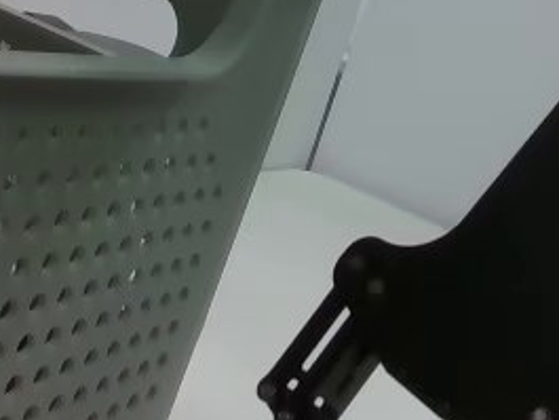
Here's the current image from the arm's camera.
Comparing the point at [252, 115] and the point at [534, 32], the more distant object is the point at [534, 32].
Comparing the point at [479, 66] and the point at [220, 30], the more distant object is the point at [479, 66].
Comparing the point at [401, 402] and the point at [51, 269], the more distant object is the point at [401, 402].
